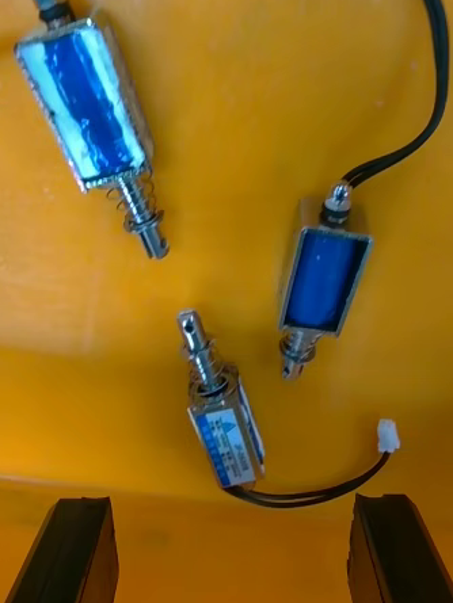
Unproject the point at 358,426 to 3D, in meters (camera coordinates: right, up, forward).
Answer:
(0.039, -0.037, 0.161)

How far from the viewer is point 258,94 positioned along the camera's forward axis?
0.109 m

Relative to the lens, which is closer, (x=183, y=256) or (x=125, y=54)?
(x=125, y=54)

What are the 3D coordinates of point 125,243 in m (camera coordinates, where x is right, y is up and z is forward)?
(-0.024, 0.014, 0.127)

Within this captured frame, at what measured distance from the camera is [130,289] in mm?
134

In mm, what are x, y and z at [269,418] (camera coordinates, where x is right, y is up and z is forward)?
(12, -34, 157)

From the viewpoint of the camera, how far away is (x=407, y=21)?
0.334ft

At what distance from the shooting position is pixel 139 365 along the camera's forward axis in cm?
14.6

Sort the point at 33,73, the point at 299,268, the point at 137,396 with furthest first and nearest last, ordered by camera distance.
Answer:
the point at 137,396 → the point at 299,268 → the point at 33,73

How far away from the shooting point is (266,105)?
0.110 m

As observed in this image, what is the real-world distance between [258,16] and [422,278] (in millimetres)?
74

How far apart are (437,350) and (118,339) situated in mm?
86

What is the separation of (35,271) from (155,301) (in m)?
0.030

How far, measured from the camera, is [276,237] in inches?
5.00

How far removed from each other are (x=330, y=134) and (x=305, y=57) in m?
0.017

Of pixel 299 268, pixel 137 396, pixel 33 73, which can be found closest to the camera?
pixel 33 73

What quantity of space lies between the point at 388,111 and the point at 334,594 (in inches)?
5.44

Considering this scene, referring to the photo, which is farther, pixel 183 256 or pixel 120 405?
pixel 120 405

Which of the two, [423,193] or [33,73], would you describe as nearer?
[33,73]

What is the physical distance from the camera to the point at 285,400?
154 mm

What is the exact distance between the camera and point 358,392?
6.04 inches

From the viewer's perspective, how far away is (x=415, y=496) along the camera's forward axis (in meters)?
0.178

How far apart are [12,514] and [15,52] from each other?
0.130 meters
